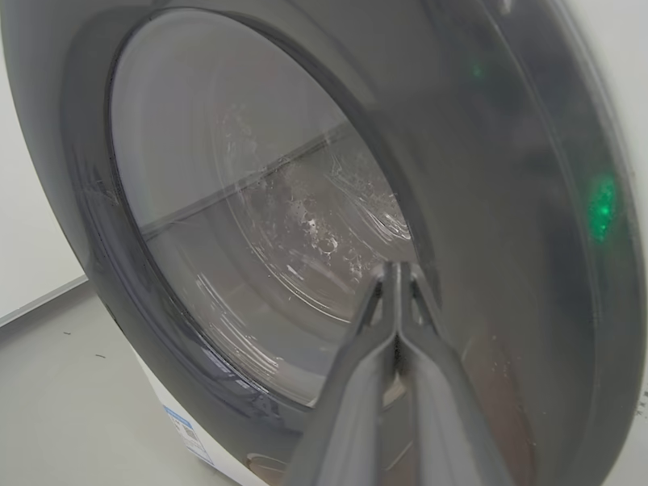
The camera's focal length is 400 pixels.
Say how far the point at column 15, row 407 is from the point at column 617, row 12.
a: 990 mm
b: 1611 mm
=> a: 990 mm
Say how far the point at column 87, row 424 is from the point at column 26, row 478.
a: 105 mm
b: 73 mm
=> a: 105 mm
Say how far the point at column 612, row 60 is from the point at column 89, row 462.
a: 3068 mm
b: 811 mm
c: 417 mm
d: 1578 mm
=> b: 811 mm
